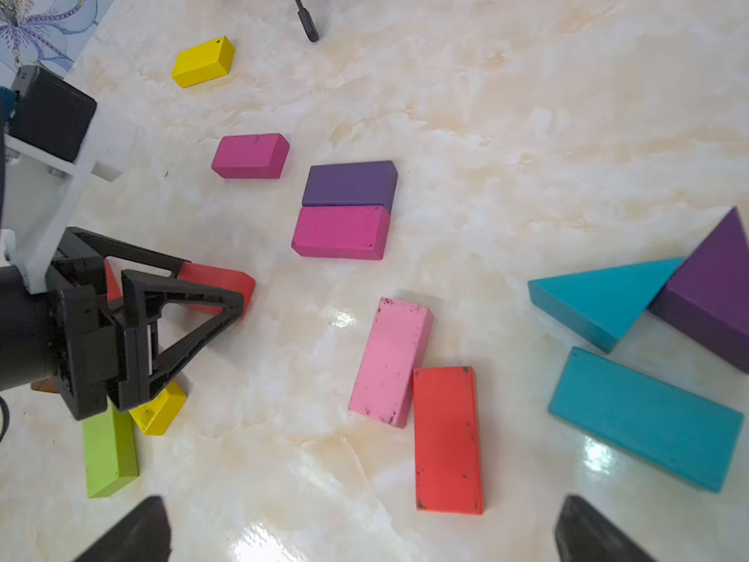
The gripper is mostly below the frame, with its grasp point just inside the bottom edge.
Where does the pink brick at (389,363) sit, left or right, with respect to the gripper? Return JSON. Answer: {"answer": "right"}
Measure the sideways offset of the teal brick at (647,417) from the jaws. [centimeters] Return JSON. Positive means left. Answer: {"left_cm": -11.4}
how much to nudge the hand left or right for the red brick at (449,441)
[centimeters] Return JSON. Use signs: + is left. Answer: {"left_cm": -4.0}
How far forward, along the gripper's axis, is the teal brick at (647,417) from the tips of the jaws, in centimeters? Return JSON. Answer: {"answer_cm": 6.1}
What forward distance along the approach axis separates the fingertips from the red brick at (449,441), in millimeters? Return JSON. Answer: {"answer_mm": 76}
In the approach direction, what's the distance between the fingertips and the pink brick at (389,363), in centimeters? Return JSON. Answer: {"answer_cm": 11.1}
